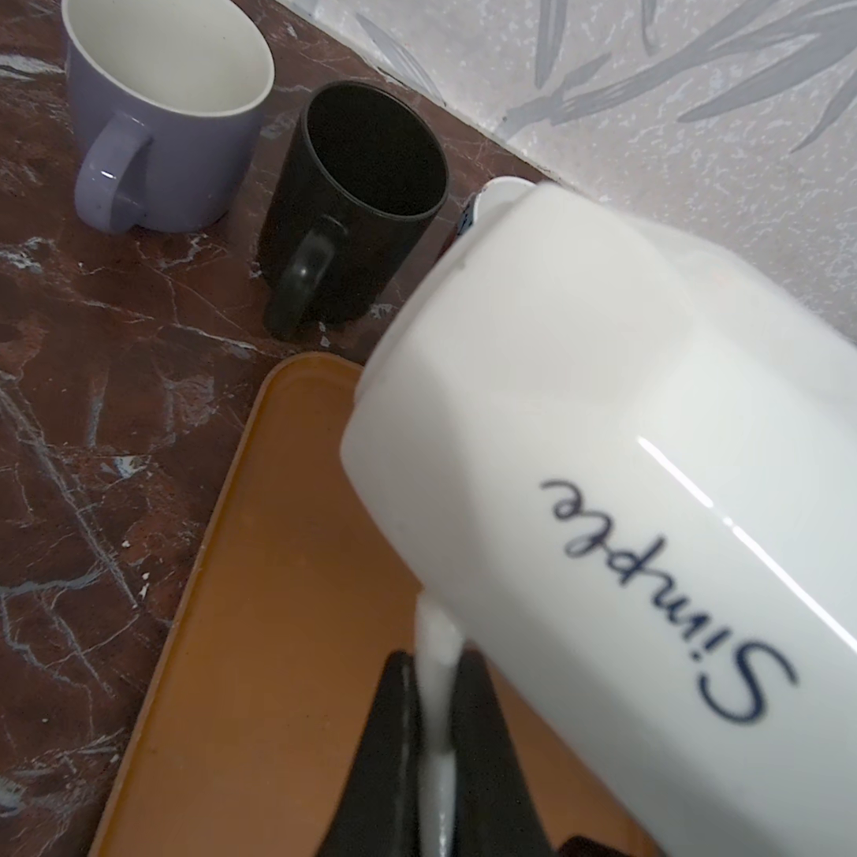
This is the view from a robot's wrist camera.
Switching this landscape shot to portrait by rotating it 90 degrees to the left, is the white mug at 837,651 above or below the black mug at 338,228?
above
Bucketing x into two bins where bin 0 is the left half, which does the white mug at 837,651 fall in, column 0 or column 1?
column 1
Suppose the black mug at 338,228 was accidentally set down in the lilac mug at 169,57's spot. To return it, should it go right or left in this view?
right
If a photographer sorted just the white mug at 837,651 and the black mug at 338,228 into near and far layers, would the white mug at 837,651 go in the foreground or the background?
the foreground
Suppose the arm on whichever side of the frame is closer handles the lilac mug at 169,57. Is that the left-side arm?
yes
